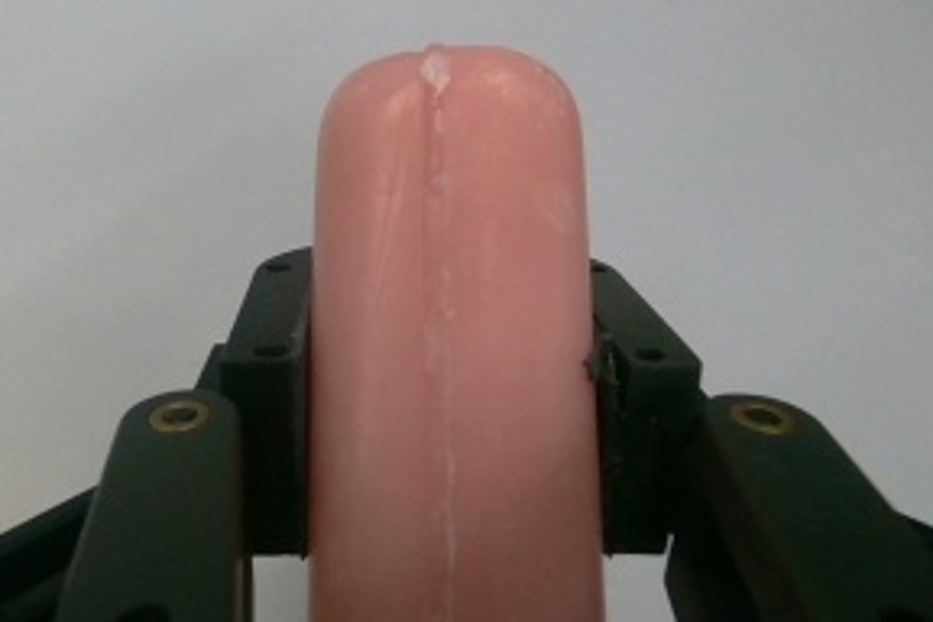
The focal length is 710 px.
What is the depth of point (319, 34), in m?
0.237
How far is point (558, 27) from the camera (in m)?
0.242
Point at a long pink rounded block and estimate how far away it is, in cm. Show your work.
Location: (455, 477)
Endpoints: (312, 379), (584, 379)
Span in the image = 584 − 312 = 272 px
Physical span ≈ 3.1 cm
Distance from the camera = focal length × physical span ÷ span in the image = 710 × 3.1 ÷ 272 = 8.1 cm
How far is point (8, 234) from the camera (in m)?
0.206
